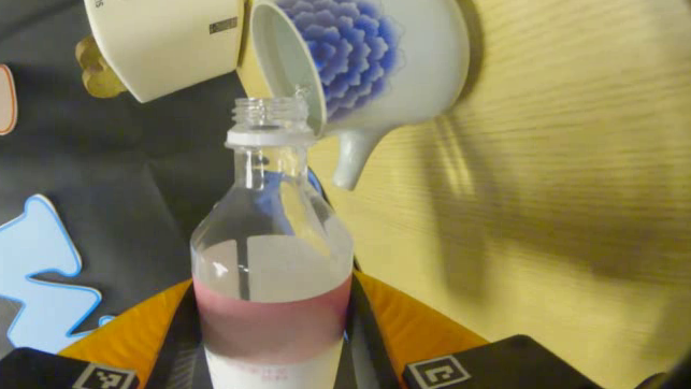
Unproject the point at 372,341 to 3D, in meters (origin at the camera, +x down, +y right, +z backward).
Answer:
(0.053, 0.011, -0.102)

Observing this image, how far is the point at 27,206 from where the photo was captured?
14.56 inches

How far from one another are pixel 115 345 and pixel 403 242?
23.8cm

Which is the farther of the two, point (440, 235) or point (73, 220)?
point (73, 220)

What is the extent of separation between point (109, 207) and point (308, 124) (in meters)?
0.478

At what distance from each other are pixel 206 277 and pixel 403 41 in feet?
0.355

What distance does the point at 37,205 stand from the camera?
379 mm

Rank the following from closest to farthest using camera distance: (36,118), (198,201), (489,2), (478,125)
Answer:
(489,2)
(478,125)
(36,118)
(198,201)

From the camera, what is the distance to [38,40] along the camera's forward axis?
0.897 feet

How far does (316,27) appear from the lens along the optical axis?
8.7 cm

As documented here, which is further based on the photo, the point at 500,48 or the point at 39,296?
the point at 39,296

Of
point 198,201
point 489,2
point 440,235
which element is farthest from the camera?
point 198,201

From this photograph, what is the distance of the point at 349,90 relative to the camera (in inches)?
3.89

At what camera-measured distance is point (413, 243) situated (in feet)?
0.898

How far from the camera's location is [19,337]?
1.249 ft

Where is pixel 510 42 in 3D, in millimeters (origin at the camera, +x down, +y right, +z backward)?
(-54, 61, -99)

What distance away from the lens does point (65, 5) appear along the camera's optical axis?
10.78 inches

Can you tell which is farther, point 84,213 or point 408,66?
point 84,213

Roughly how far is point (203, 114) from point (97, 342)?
0.474 meters

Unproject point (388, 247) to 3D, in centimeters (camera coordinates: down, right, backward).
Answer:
(5.7, 4.1, -31.7)

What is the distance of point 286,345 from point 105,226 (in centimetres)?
48.3

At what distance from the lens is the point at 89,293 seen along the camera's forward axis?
17.46 inches

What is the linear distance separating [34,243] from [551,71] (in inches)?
25.74
